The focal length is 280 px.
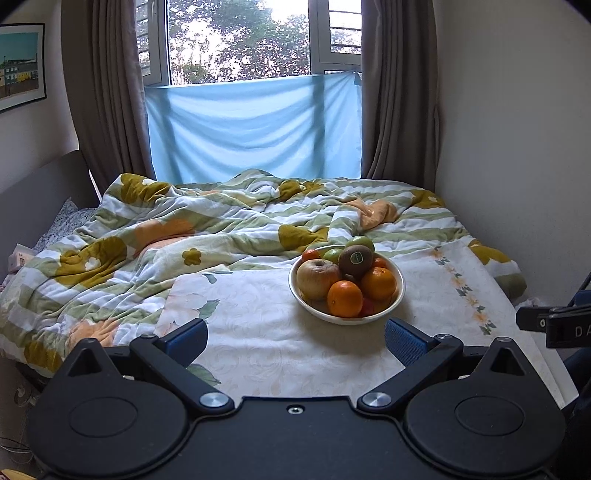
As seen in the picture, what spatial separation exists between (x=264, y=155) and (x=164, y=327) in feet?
4.436

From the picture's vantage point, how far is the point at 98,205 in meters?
1.335

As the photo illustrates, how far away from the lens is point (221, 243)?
0.877 meters

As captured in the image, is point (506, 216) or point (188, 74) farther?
point (188, 74)

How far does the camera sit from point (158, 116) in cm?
133.8

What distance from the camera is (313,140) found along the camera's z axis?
1.529 metres

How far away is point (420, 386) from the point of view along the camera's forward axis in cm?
6.8

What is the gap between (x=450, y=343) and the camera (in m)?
0.089

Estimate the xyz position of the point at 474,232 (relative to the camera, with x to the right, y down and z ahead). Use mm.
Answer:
(835, -121, 1096)

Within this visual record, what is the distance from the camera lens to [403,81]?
3.872 feet

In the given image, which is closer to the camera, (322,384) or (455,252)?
(322,384)

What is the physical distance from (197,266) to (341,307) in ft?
1.906

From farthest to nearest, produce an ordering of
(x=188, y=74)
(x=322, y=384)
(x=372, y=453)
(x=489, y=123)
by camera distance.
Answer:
1. (x=188, y=74)
2. (x=489, y=123)
3. (x=322, y=384)
4. (x=372, y=453)

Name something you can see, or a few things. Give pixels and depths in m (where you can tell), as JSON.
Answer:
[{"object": "white bowl", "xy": [401, 292], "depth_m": 0.418}, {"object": "floral cloth", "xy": [266, 332], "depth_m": 0.402}, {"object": "window", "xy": [240, 37]}, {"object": "wrinkled apple", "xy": [318, 279], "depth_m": 0.409}, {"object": "rumpled quilt", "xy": [148, 236], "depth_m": 0.910}, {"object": "kiwi", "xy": [355, 261], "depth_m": 0.423}]

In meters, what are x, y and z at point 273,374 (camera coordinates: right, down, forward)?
(-0.030, 0.154, 0.343)

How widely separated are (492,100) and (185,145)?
5.337 feet

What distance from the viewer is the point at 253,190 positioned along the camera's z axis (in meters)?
1.251

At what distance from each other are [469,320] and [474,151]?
992 mm
